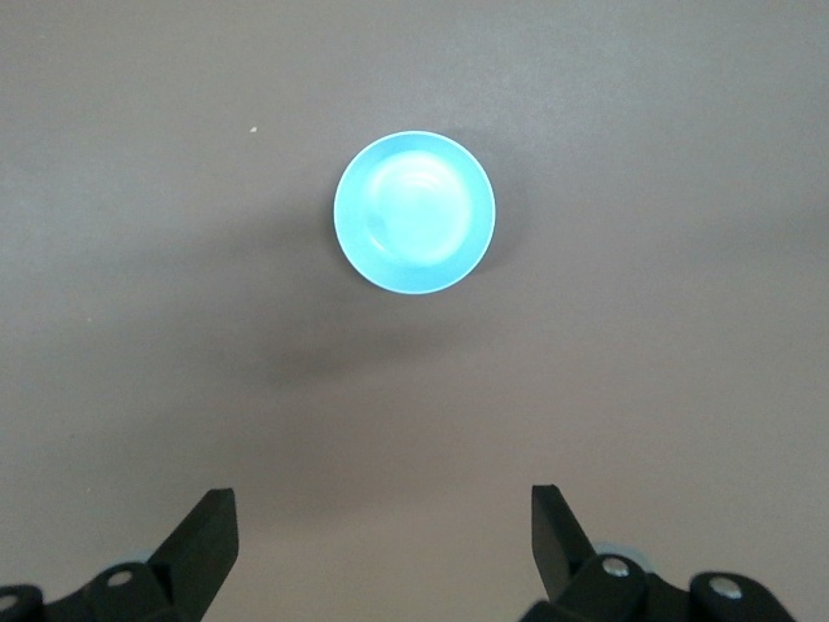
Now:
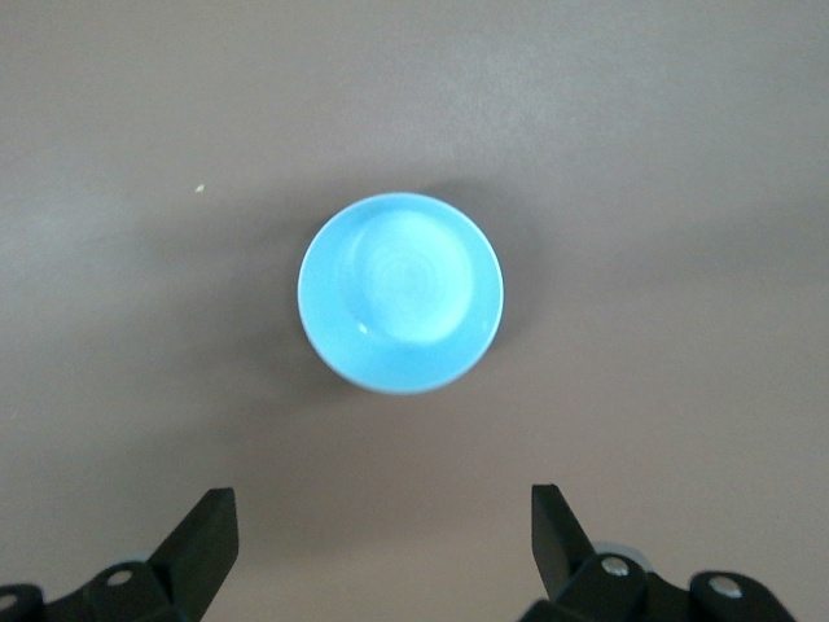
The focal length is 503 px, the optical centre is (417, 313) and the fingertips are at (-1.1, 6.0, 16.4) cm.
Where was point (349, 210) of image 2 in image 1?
[375, 144]
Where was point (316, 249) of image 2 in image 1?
[349, 174]
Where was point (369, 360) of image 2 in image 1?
[384, 271]
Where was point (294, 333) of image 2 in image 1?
[325, 243]
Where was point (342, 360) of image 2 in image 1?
[363, 266]
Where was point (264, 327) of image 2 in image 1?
[301, 240]
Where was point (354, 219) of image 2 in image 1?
[379, 151]
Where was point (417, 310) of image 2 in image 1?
[425, 234]
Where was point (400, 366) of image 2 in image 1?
[410, 276]
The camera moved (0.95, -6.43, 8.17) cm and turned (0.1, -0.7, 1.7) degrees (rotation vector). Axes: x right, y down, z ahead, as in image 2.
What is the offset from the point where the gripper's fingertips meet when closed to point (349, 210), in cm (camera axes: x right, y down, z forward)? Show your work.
Match in image 1: (375, 144)
Lens distortion: small
Without the rotation = (375, 144) rotated by (-0.1, 0.7, -1.7) degrees = (376, 146)
Disparity in y = 146 - 210 = -64 px
Pixels from centre = 146 - 313 = -167 px
Depth = (focal length × move down - pixels from centre × move ahead) / disparity = (503 × (-6.43) - (-167) × 8.17) / (-64) = (-3234.29 - (-1364.39)) / (-64) = -1869.9 / (-64) = 29.2 cm
Right of the camera = (x - centre x) × depth / focal length = (349 - 417) × 29.2 / 503 = -3.9 cm
Down from the camera = (y - centre y) × depth / focal length = (210 - 313) × 29.2 / 503 = -6.0 cm
Offset = (right, down, depth) - fingertips = (-3.9, -6.0, 29.2) - (-1.1, 6.0, 16.4) = (-2.8, -12.0, 12.8) cm
Between the fingers? no
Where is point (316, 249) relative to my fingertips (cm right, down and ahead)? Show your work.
Match in image 1: (349, 174)
Lens distortion: small
Without the rotation = (349, 174) rotated by (-0.1, 0.7, -1.7) degrees = (351, 177)
Disparity in y = 177 - 249 = -72 px
Pixels from centre = 177 - 313 = -136 px
Depth = (focal length × move down - pixels from centre × move ahead) / disparity = (503 × (-6.43) - (-136) × 8.17) / (-72) = (-3234.29 - (-1111.12)) / (-72) = -2123.17 / (-72) = 29.5 cm
Right of the camera = (x - centre x) × depth / focal length = (316 - 417) × 29.5 / 503 = -5.9 cm
Down from the camera = (y - centre y) × depth / focal length = (249 - 313) × 29.5 / 503 = -3.8 cm
Offset = (right, down, depth) - fingertips = (-5.9, -3.8, 29.5) - (-1.1, 6.0, 16.4) = (-4.8, -9.8, 13.1) cm
Between the fingers? no
